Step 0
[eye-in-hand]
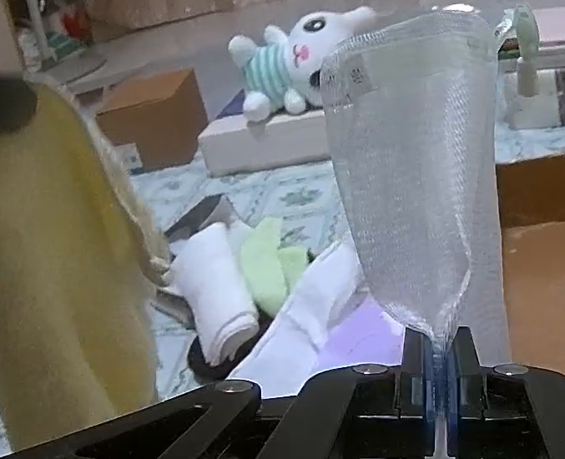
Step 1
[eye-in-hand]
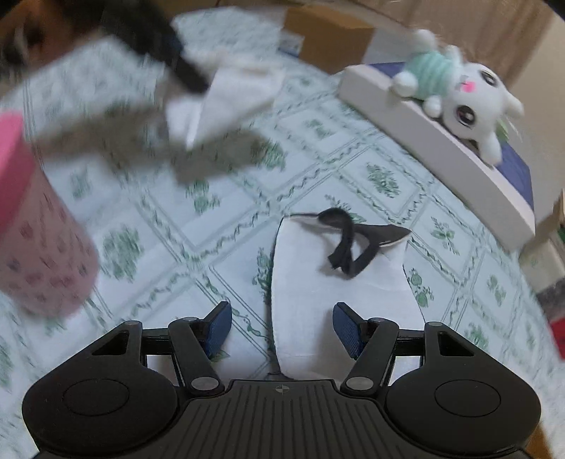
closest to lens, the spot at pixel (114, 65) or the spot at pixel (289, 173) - The spot at pixel (289, 173).
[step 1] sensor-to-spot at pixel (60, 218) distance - 12cm.
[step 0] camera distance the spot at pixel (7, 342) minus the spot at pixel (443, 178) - 6cm.
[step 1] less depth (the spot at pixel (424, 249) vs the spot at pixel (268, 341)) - The spot at pixel (268, 341).
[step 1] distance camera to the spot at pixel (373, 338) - 8cm.
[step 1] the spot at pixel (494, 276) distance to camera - 25cm.
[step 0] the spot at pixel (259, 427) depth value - 9cm.
